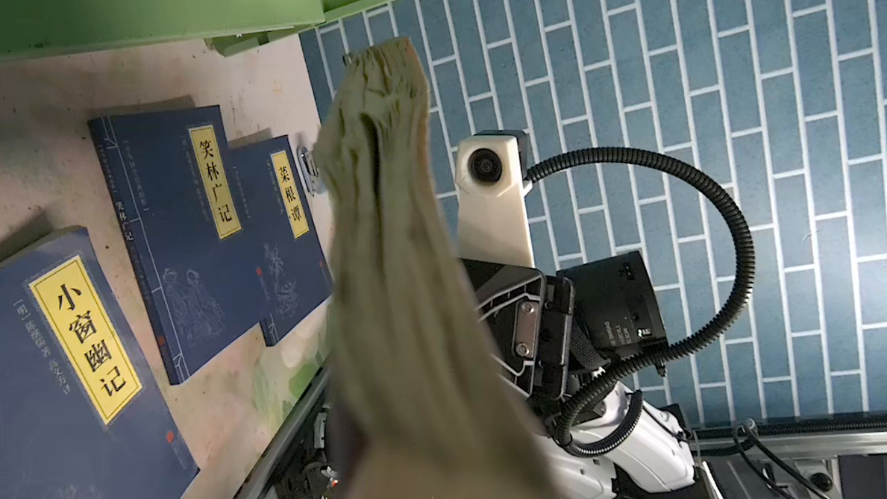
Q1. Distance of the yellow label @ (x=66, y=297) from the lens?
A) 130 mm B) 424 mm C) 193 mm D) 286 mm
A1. D

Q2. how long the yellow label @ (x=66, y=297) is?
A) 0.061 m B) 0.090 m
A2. B

